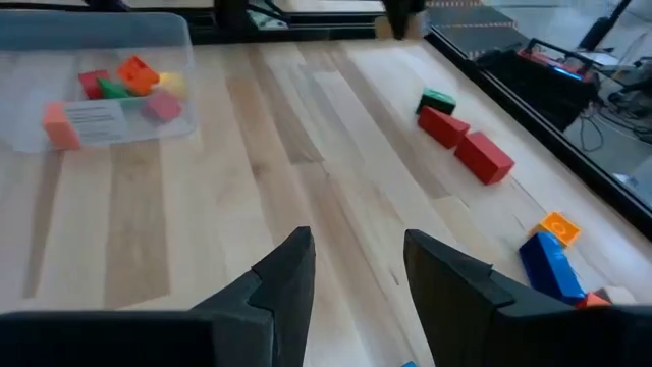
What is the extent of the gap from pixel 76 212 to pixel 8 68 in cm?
27.2

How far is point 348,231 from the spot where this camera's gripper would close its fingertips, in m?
0.215

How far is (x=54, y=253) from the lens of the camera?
266 millimetres

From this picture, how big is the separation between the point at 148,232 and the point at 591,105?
3.280m

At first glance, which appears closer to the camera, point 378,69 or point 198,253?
point 198,253

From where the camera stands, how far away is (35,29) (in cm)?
41.6

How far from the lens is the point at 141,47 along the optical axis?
19.23 inches

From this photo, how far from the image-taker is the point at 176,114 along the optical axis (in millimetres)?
366

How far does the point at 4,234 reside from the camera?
0.269 metres

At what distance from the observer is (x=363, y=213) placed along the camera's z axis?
1.114 feet

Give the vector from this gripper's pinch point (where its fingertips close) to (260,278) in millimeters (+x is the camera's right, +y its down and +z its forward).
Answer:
(-26, 2, -37)

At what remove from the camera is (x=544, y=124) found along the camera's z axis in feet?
1.538

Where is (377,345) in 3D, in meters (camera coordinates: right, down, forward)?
(0.036, 0.123, 0.254)

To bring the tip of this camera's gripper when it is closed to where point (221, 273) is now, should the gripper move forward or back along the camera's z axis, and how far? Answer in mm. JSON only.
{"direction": "forward", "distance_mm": 166}

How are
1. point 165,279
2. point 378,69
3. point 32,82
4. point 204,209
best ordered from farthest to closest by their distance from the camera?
point 378,69
point 32,82
point 204,209
point 165,279

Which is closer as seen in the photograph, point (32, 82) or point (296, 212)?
point (296, 212)

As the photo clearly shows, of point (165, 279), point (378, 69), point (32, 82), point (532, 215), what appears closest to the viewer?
point (165, 279)

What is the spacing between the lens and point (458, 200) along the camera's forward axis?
0.371 m

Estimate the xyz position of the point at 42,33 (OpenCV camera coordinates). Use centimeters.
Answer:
(-37.4, -19.6, 42.5)

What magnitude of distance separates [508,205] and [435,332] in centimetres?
34.5

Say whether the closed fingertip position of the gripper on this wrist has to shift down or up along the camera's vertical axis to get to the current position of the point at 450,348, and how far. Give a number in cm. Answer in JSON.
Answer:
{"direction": "down", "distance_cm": 1.8}

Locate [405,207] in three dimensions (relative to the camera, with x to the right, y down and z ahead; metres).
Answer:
(0.080, 0.024, 0.353)

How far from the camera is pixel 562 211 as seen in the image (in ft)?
1.254

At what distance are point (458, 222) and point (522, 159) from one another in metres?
0.168

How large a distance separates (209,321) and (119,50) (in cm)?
56.7

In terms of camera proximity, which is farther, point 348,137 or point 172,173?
point 348,137

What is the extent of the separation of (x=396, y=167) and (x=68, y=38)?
0.471m
